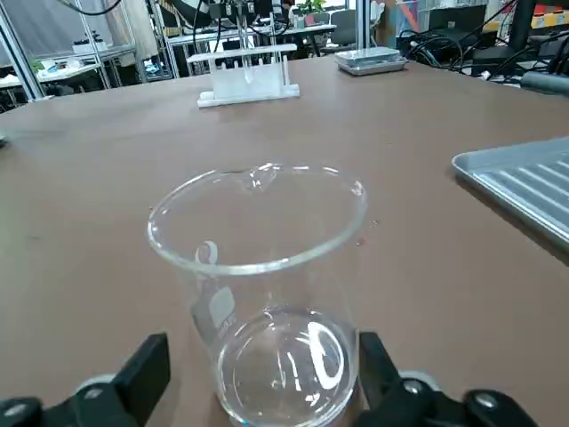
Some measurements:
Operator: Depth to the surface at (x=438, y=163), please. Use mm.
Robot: 364
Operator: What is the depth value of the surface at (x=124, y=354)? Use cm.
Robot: 19.4
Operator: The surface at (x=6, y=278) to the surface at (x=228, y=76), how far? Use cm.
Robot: 57.3
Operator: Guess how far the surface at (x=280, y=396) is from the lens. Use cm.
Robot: 15.8
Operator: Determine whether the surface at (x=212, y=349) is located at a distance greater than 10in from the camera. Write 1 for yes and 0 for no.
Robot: 0
